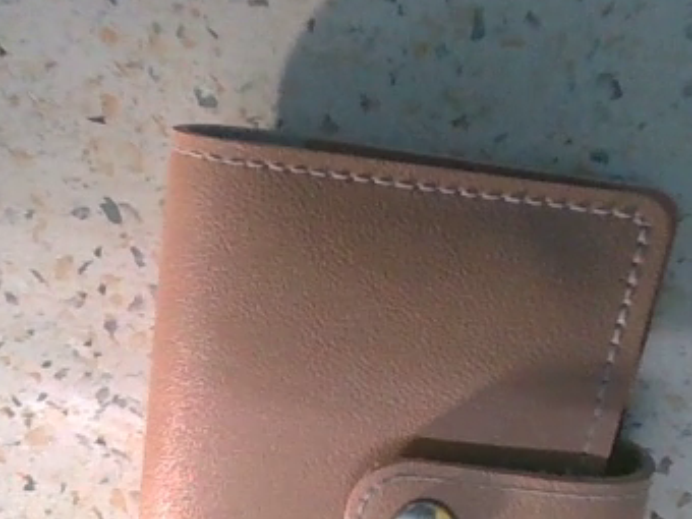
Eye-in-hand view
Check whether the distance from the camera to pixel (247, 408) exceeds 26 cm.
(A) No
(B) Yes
(A)

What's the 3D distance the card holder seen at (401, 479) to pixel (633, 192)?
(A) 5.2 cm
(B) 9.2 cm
(A)

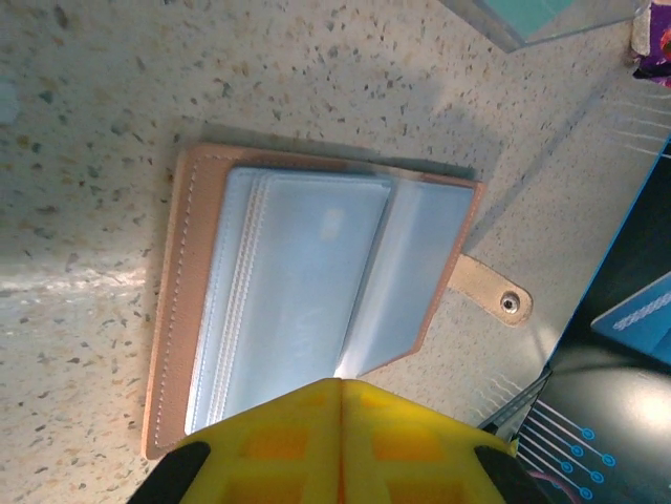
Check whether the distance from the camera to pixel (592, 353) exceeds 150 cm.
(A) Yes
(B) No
(B)

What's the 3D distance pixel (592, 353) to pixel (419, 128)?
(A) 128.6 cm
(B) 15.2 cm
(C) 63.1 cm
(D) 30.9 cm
(C)

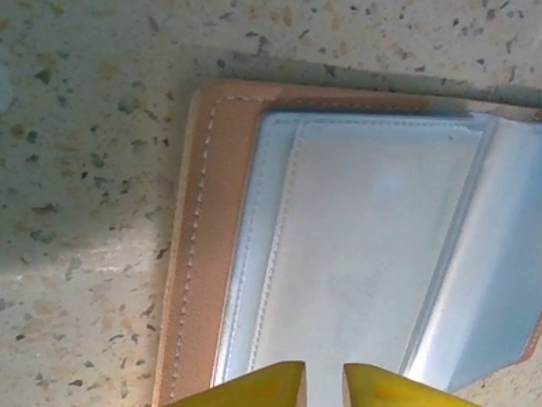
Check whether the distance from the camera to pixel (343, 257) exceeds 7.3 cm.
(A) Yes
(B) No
(A)

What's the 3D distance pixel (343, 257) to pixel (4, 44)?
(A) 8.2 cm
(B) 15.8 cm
(A)

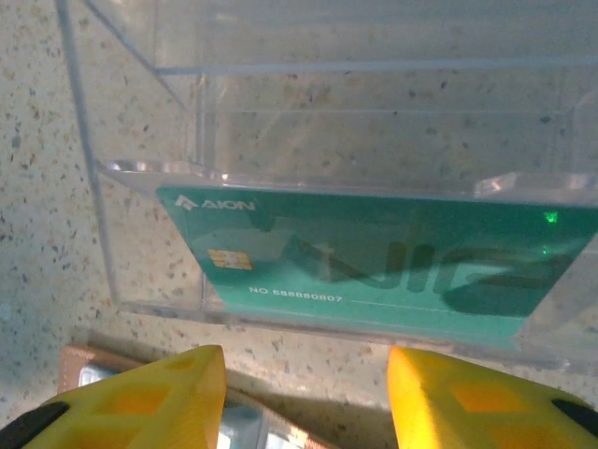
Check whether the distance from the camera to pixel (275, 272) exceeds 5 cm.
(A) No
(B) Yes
(B)

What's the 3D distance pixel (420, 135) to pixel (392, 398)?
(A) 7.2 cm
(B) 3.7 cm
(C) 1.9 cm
(A)

